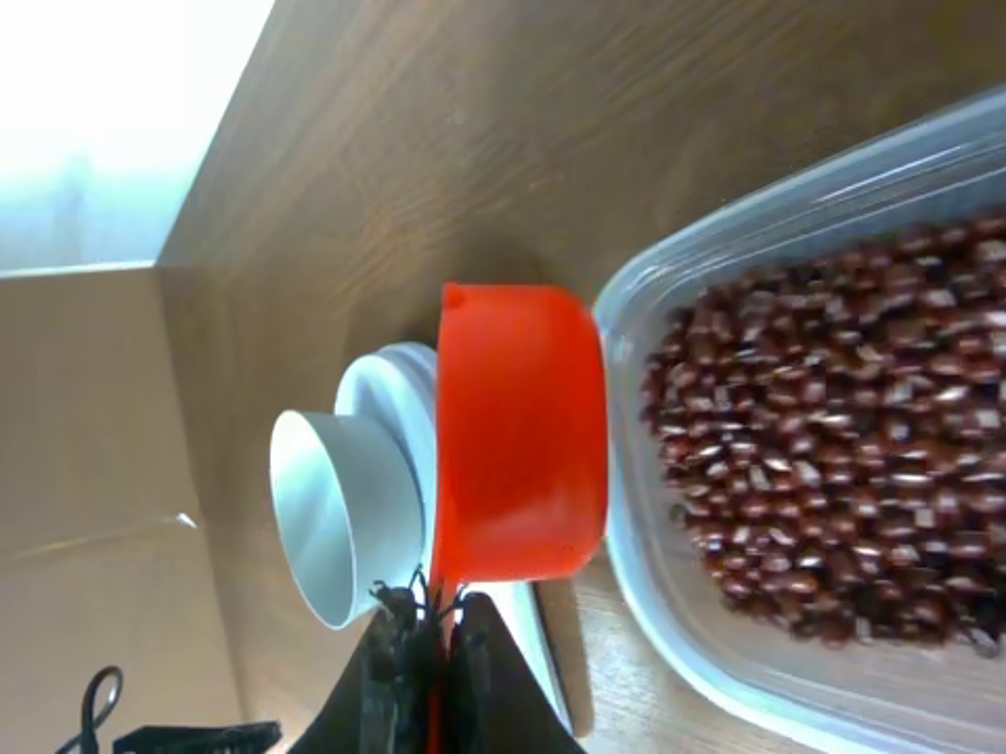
Question: Find the depth of the white bowl at 342,482.
Answer: 32.5 centimetres

Question: Give me the depth of the orange scoop.
Answer: 10.6 centimetres

Question: Compared to 1.5 centimetres, is the orange scoop wider? Yes or no?
Answer: Yes

